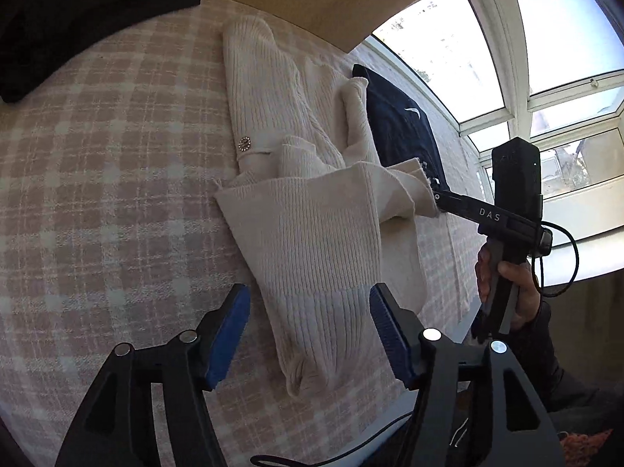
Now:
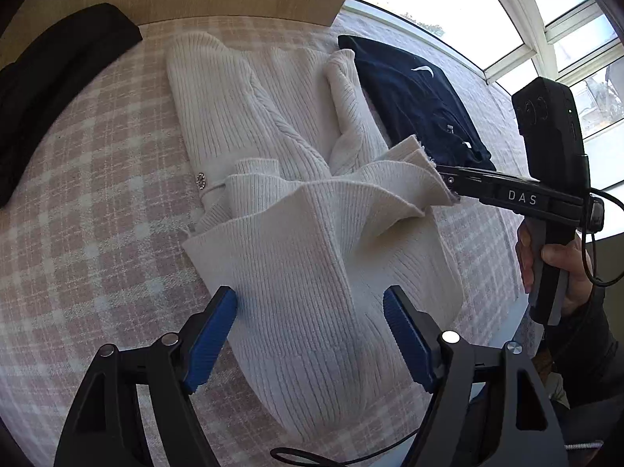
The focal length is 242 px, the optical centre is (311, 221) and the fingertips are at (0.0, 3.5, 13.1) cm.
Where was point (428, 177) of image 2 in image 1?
[424, 189]
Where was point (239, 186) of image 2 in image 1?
[291, 154]
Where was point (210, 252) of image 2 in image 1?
[246, 206]
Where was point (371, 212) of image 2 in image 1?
[389, 200]
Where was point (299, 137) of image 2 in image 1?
[326, 135]
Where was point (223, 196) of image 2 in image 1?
[263, 162]
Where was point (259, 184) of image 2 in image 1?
[307, 158]
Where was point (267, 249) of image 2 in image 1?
[314, 209]
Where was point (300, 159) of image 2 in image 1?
[327, 152]
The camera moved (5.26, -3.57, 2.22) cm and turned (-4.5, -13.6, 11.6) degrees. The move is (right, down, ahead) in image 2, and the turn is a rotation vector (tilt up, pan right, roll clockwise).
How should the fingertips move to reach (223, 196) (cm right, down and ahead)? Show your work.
Same point in image 1: (263, 162)
Lens distortion: small
With the camera's turn undone = (263, 162) rotated by (4.5, 13.6, -11.6) degrees = (308, 148)
Parallax in x = 308 − 223 = 85 px
Pixels from centre = 308 − 311 = -3 px
Depth = (focal length × move right − pixels from centre × move ahead) / parallax = (242 × 5.26 − (-3) × 2.22) / 85 = (1272.92 − (-6.66)) / 85 = 1279.58 / 85 = 15.1 cm
Right of the camera ≈ -5.8 cm
Down from the camera ≈ -1.6 cm
Offset = (right, down, depth) − fingertips = (-5.8, -1.6, 15.1) − (0.0, 3.5, 13.1) = (-5.8, -5.1, 2.0) cm
If I closed now, would that point be between the fingertips? no
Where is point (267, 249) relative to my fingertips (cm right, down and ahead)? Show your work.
Same point in image 1: (314, 209)
Lens distortion: small
With the camera's turn undone = (314, 209) rotated by (4.5, 13.6, -11.6) degrees = (368, 183)
Parallax in x = 368 − 267 = 101 px
Pixels from centre = 368 − 311 = 57 px
Depth = (focal length × move right − pixels from centre × move ahead) / parallax = (242 × 5.26 − 57 × 2.22) / 101 = (1272.92 − 126.54) / 101 = 1146.38 / 101 = 11.4 cm
Right of the camera = (x − centre x) × depth / focal length = (267 − 311) × 11.4 / 242 = -2.1 cm
Down from the camera = (y − centre y) × depth / focal length = (249 − 221) × 11.4 / 242 = 1.3 cm
Offset = (right, down, depth) − fingertips = (-2.1, 1.3, 11.4) − (0.0, 3.5, 13.1) = (-2.1, -2.2, -1.7) cm
If I closed now, would that point be between the fingertips? no
